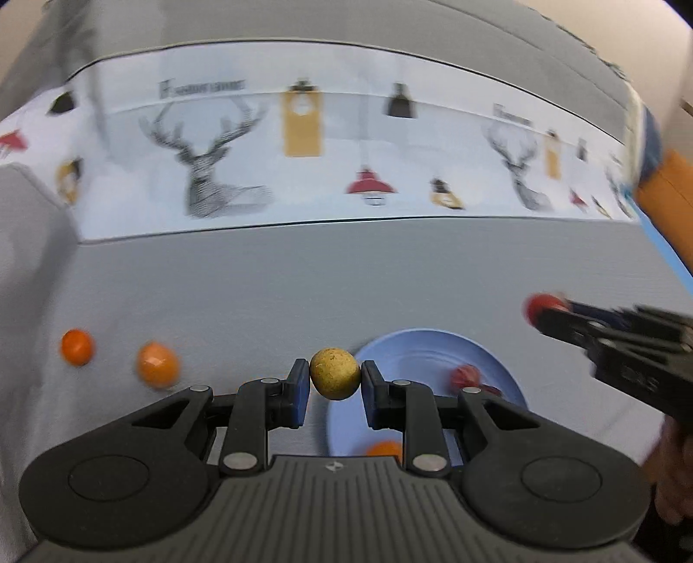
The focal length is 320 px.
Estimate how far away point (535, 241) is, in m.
0.509
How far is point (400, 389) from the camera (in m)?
0.106
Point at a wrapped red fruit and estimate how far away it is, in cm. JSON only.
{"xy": [464, 376], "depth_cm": 28.2}
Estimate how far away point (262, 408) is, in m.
0.086
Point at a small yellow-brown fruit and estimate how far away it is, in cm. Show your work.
Pixel: (335, 373)
Opposite edges: (335, 347), (335, 400)
Span in pixels = 400 - 347 = 53 px
Physical span ≈ 2.5 cm
Depth = focal length × physical span / span in pixels = 320 × 2.5 / 53 = 15.1 cm
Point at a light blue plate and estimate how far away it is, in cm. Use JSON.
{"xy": [416, 346], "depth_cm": 30.9}
